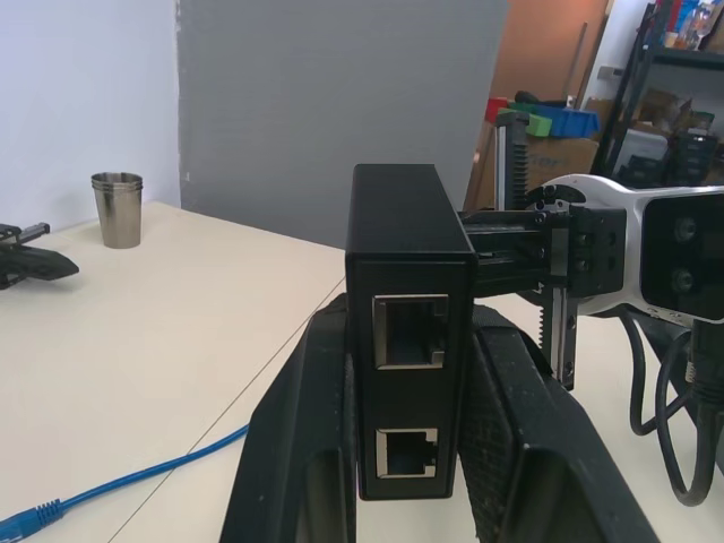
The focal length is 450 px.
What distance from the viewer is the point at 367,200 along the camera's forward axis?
0.092 metres

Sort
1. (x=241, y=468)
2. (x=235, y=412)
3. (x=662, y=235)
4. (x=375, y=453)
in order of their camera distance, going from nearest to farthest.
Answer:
1. (x=241, y=468)
2. (x=375, y=453)
3. (x=662, y=235)
4. (x=235, y=412)

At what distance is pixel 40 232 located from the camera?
20.99 inches

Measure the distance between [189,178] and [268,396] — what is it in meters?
0.896

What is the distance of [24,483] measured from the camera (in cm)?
27.2

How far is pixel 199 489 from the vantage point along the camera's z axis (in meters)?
0.290

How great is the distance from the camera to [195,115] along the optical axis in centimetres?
82.6

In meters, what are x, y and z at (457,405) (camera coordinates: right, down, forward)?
(0.017, 0.023, 0.077)

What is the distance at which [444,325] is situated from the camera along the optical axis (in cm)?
7.1

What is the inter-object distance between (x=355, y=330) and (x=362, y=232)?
0.017 metres

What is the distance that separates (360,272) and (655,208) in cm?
13.5

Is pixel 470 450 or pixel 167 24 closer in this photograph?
pixel 470 450

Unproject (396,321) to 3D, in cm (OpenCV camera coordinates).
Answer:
(0.6, 0.8, 7.3)

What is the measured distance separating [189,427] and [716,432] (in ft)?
1.062

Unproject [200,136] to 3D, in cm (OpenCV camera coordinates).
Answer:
(-30.6, -26.0, 83.7)

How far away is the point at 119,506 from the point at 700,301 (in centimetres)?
32.1

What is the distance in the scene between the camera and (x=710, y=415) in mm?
172

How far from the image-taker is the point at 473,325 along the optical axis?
79 millimetres

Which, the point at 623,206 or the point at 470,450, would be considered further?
the point at 623,206

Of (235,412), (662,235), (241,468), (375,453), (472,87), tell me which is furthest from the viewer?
(472,87)

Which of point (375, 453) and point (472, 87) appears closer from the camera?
point (375, 453)

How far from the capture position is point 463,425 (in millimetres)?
80
